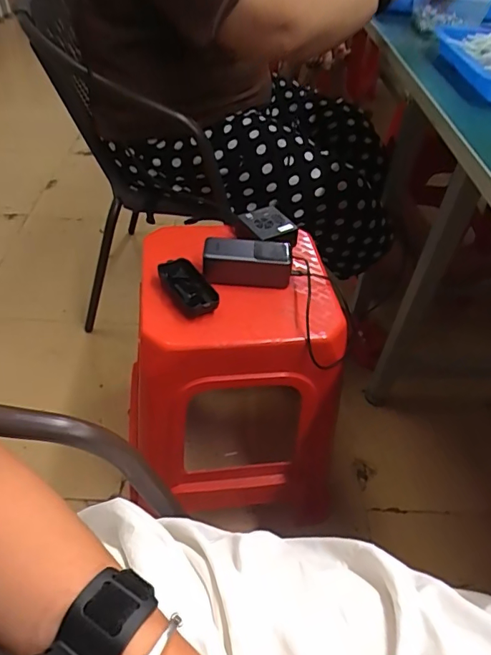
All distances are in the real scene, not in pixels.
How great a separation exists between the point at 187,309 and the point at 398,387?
2.324ft

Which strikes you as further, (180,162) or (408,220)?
(408,220)

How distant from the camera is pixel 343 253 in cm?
112.5

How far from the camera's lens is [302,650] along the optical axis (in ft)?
1.03

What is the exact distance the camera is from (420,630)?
1.006 feet

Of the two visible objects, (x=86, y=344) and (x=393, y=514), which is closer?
(x=393, y=514)

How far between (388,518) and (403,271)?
0.66 metres

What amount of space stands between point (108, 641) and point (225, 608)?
0.358 ft

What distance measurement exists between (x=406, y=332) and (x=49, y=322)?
40.91 inches

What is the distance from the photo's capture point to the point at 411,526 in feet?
3.23

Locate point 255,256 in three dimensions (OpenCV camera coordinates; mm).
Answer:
(15, -108, 725)

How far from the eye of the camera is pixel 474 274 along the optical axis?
135.7 centimetres

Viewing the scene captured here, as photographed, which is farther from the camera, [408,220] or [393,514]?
[408,220]

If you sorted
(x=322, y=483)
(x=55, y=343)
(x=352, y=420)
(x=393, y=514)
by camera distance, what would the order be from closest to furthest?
(x=322, y=483) → (x=393, y=514) → (x=352, y=420) → (x=55, y=343)

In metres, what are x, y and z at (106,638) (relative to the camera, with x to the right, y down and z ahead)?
(-0.068, 0.151, 0.231)

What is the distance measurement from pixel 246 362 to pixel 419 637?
0.41 metres

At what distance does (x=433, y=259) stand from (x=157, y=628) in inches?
31.48

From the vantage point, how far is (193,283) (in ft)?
2.37

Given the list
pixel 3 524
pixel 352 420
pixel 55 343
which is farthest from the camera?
pixel 55 343

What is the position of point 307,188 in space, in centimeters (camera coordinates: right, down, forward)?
(13.1, -29.4, 100.9)

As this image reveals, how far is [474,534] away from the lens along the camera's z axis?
3.214 feet

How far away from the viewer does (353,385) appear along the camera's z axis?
1283 mm

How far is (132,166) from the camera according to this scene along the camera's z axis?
1.11 metres
